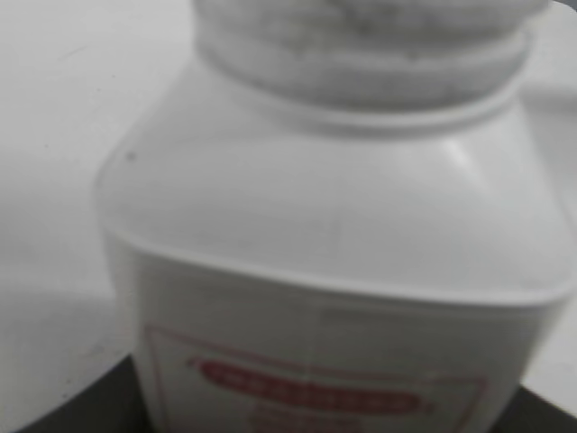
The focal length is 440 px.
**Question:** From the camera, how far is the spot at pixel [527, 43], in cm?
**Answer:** Estimated at 35.3 cm.

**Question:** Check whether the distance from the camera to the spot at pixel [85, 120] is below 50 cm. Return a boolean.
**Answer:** True

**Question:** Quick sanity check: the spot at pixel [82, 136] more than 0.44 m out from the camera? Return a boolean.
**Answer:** False

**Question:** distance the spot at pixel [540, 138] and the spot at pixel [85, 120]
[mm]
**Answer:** roughly 243 mm

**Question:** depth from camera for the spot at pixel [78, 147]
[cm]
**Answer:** It's 20.6 cm away.

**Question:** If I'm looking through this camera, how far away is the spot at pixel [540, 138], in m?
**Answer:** Depth: 0.248 m.

